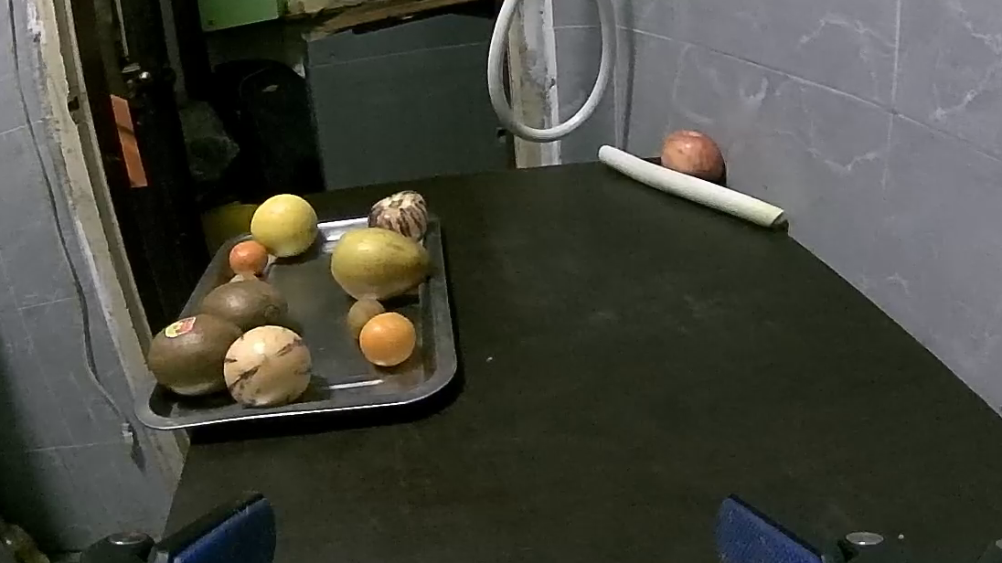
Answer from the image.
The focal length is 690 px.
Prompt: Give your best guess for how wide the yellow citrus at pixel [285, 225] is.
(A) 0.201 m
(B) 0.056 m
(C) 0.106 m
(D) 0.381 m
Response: B

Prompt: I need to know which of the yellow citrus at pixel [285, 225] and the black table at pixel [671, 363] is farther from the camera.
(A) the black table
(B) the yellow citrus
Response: B

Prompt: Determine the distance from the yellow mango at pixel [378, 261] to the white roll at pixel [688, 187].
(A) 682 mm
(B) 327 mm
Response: B

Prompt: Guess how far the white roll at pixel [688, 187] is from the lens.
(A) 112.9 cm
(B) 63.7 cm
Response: B

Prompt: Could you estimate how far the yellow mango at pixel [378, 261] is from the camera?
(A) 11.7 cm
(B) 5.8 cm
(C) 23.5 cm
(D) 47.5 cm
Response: D

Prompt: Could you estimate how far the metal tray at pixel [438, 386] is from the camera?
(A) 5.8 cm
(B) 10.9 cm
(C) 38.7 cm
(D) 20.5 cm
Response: C

